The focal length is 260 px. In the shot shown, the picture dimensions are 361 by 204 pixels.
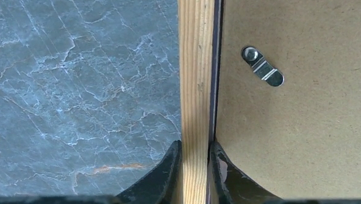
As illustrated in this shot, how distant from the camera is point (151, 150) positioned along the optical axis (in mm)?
181

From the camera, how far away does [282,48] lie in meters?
0.116

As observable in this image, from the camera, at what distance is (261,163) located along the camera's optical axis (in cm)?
15.2

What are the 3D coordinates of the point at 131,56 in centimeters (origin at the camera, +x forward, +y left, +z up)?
(14.8, 2.6, 2.5)

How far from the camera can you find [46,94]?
191 mm

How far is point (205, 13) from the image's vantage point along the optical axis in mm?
111

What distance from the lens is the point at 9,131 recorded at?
23.2 centimetres

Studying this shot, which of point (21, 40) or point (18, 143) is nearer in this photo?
point (21, 40)

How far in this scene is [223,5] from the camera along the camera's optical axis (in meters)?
0.111

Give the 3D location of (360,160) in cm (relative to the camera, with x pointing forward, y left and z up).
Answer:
(12.8, -9.4, -3.0)

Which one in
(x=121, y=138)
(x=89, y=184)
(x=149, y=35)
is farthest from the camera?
(x=89, y=184)

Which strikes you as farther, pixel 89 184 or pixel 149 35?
pixel 89 184

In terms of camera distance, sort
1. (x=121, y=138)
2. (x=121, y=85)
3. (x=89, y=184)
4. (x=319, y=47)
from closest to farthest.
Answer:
(x=319, y=47) → (x=121, y=85) → (x=121, y=138) → (x=89, y=184)

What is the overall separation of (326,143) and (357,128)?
1.6cm

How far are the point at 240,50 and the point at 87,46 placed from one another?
8.7 centimetres

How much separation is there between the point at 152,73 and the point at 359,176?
126 mm

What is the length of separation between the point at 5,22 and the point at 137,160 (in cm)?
12.0

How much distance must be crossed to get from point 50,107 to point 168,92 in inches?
3.88

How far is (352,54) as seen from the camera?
10.6 cm

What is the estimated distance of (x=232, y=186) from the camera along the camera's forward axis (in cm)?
8.2

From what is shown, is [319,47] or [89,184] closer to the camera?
[319,47]

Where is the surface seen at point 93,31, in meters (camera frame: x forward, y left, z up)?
(0.149, 0.047, 0.038)

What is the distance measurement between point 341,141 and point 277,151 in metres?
0.033
